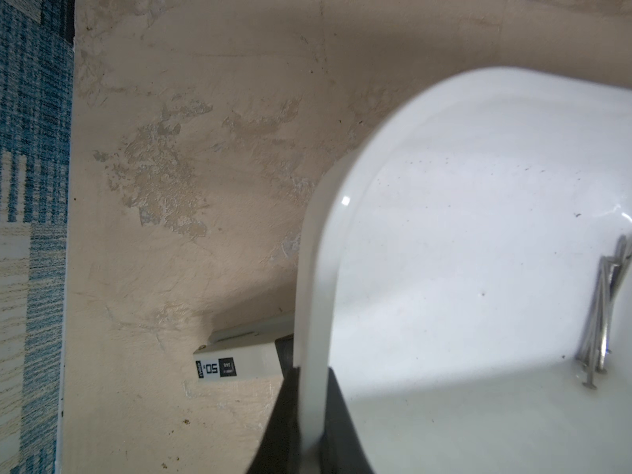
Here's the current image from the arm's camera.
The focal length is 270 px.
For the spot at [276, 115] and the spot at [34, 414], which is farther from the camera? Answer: The spot at [34, 414], I'd say.
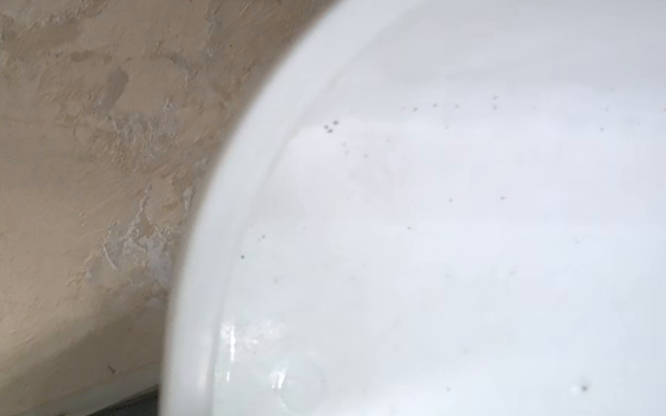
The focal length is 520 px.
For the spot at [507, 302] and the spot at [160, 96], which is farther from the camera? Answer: The spot at [160, 96], I'd say.
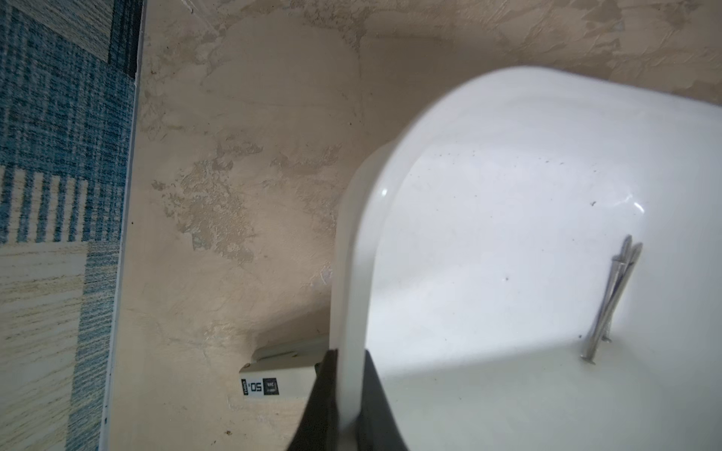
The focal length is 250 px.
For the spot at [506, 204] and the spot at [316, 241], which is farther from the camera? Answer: The spot at [316, 241], I'd say.
